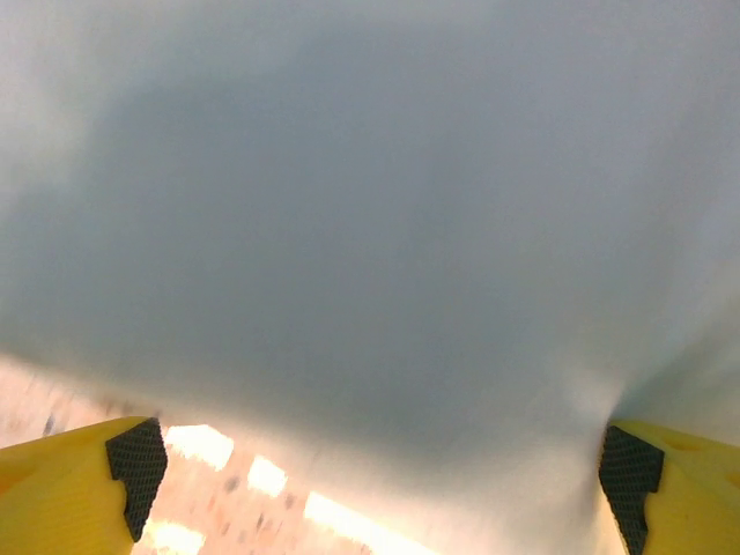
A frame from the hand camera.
Operator: How much higher or lower than the tool line is the white cloth near <370, 231>, as seen by the wrist camera? Round it.
Robot: 4 cm up
